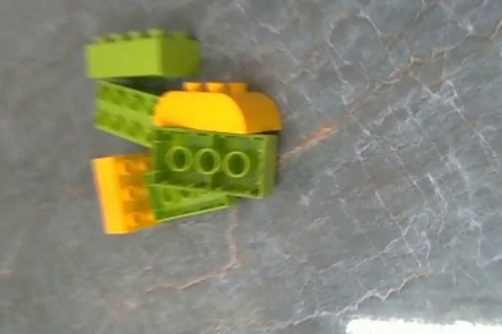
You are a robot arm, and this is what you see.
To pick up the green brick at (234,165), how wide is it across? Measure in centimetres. The green brick at (234,165) is approximately 2.9 centimetres in width.
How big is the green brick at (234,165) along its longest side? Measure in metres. From one end to the other, the green brick at (234,165) is roughly 0.067 metres.
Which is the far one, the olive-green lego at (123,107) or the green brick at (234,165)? Of the pair the olive-green lego at (123,107) and the green brick at (234,165), the one farther out is the olive-green lego.
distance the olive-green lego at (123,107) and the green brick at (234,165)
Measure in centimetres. Measured point to point, the olive-green lego at (123,107) and the green brick at (234,165) are 9.4 centimetres apart.
